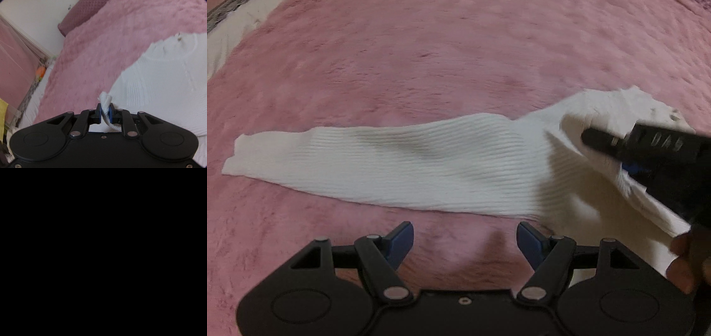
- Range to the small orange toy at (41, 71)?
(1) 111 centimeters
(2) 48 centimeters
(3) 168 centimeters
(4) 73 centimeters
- 1
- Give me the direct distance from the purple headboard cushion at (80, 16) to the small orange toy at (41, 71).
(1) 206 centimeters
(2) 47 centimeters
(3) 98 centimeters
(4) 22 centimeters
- 3
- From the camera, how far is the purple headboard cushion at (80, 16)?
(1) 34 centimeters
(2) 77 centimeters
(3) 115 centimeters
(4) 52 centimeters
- 3
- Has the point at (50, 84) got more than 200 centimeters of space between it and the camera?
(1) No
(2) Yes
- 1
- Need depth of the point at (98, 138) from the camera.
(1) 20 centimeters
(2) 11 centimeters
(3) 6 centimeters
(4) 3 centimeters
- 3
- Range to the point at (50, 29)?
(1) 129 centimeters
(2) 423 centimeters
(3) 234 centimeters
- 1
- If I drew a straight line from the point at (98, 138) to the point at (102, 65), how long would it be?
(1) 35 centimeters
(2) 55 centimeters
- 1
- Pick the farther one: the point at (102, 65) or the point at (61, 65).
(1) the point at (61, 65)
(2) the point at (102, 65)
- 1
